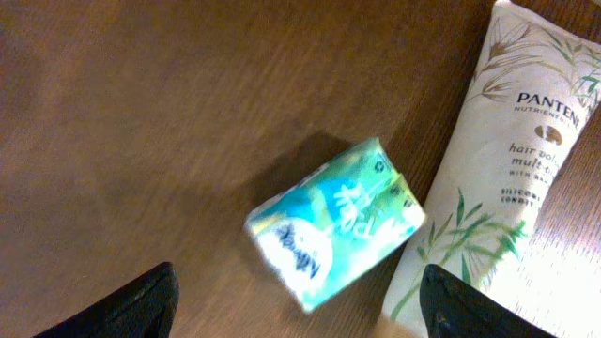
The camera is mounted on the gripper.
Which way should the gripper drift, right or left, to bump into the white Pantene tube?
Right.

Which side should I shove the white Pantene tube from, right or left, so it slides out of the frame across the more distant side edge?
Right.

